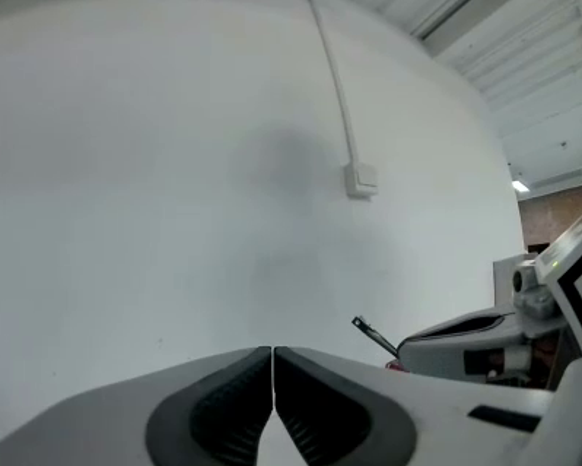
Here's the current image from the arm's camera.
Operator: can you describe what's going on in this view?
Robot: the camera is tilted up at a mostly bare white wall, with a pair of black gripper fingers at the bottom edge. off to the right there's some grey and white equipment with a dark rod sticking out of it. a pale ridged ceiling with a light shows in the upper right.
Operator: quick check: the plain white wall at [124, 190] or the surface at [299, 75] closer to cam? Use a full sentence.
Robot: Comparing the plain white wall at [124, 190] with the surface at [299, 75], the nearer to the camera is the plain white wall at [124, 190].
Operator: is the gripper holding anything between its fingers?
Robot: no, nothing's in it
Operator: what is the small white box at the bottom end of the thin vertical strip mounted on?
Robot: it's mounted on the white wall.
